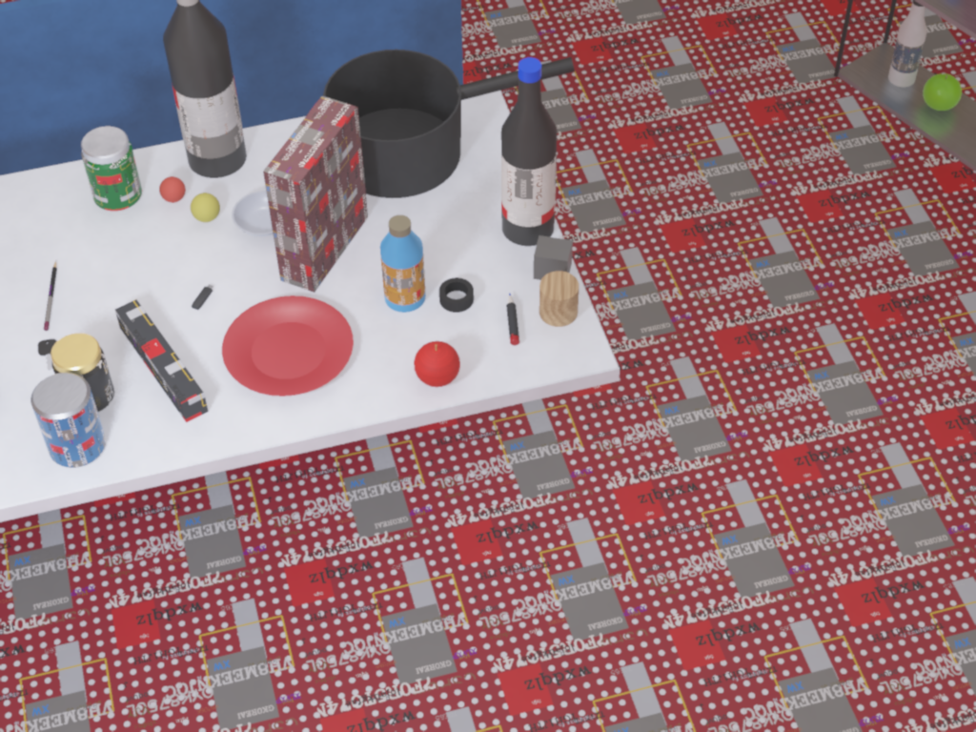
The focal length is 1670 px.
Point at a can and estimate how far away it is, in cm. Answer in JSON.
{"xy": [68, 419], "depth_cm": 205.7}
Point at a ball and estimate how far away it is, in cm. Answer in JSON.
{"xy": [172, 189], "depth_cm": 240.9}
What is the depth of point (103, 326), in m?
2.287
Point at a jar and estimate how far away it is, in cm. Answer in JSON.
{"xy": [111, 169], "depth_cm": 235.7}
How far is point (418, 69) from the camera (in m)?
2.491
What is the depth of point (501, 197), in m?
2.344
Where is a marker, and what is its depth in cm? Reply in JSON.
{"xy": [513, 321], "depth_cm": 226.7}
